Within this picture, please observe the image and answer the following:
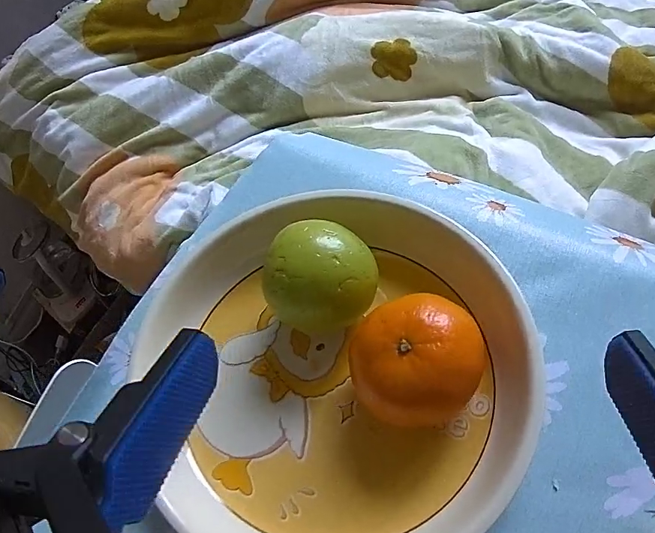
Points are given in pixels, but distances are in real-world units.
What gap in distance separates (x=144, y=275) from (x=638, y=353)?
0.605 metres

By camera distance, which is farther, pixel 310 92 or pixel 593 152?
pixel 310 92

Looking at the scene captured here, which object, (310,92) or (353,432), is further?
(310,92)

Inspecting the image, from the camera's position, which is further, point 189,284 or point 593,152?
point 593,152

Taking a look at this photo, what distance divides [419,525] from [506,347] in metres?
0.091

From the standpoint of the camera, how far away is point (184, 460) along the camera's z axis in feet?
0.712

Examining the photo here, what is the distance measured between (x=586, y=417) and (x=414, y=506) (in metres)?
0.092

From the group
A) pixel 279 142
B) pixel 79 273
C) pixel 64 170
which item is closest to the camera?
pixel 279 142

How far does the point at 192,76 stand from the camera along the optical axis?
0.655m

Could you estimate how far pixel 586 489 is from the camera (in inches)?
6.82

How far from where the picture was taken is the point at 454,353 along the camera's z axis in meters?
0.176

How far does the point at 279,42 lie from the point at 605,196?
50.0 centimetres

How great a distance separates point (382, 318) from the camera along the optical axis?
0.627 ft

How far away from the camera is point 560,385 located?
202mm

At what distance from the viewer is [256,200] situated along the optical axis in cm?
30.7

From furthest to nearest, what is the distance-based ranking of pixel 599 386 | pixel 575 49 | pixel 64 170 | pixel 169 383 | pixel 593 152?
1. pixel 64 170
2. pixel 575 49
3. pixel 593 152
4. pixel 599 386
5. pixel 169 383

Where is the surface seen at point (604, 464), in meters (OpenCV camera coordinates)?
(0.125, 0.100, 0.176)

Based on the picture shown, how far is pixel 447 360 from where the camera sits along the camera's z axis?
0.572 ft

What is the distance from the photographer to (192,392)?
108 mm

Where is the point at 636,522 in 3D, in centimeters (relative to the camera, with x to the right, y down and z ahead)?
(13.5, 12.8, 15.7)

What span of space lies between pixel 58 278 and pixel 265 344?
1.042 meters

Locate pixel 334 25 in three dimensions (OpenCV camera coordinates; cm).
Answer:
(0.0, -35.1, 61.5)

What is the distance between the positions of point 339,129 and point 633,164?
365 mm
